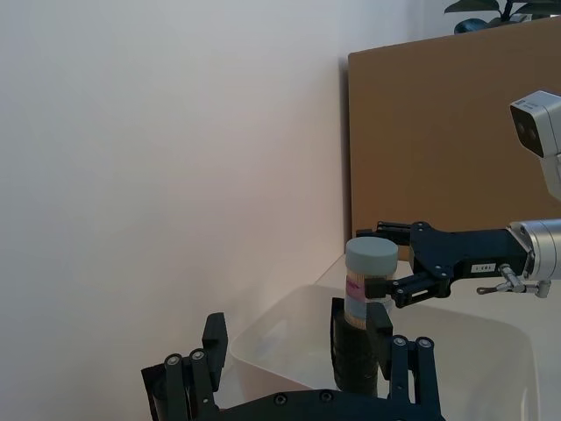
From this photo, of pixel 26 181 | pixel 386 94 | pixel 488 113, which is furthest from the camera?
pixel 386 94

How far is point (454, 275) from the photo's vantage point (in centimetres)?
31.4

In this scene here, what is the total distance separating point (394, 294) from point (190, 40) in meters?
0.370

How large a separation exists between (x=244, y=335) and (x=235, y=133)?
281 millimetres

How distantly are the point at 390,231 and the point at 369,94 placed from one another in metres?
0.511

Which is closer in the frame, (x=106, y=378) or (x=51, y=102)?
(x=51, y=102)

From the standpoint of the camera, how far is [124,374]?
1.192ft

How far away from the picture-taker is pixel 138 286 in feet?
1.236

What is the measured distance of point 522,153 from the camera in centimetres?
68.4

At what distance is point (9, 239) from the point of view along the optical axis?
270mm

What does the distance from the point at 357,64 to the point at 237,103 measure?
0.397 m

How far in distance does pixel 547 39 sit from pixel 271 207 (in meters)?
0.583

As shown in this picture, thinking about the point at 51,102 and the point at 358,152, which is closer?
the point at 51,102

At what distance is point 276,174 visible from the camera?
0.619m

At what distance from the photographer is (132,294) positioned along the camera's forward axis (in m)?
0.371

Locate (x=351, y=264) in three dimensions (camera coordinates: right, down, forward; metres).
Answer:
(0.065, 0.055, 0.323)

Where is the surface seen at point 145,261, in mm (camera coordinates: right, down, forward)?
(-153, 63, 384)

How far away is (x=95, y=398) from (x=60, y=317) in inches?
3.77

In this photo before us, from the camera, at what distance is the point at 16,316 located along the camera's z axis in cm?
27.6

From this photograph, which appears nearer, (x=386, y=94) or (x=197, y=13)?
(x=197, y=13)

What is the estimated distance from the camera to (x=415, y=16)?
1537mm

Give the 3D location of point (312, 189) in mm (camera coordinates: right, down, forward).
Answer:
(66, -35, 747)

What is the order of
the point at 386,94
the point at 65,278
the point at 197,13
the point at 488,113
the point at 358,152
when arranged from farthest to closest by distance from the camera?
1. the point at 358,152
2. the point at 386,94
3. the point at 488,113
4. the point at 197,13
5. the point at 65,278
